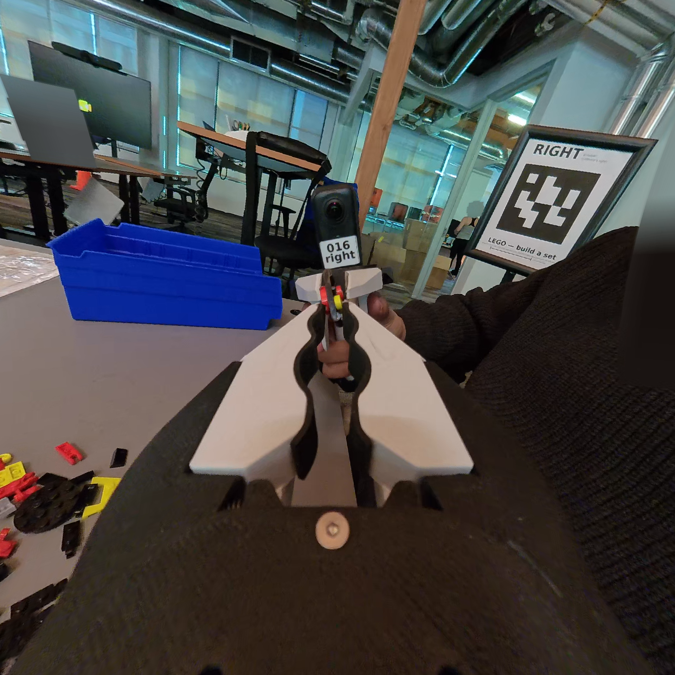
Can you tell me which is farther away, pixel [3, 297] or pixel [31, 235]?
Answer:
Pixel [31, 235]
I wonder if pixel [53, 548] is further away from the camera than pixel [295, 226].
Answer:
No
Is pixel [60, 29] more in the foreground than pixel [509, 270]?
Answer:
No
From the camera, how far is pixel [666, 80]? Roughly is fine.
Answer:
Approx. 1.9 metres
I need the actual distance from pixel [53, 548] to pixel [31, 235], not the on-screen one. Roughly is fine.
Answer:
Approx. 3.4 metres
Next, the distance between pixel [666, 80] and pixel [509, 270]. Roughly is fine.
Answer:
Approx. 2.6 metres
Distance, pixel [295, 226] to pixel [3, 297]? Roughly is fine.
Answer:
Approx. 2.0 metres
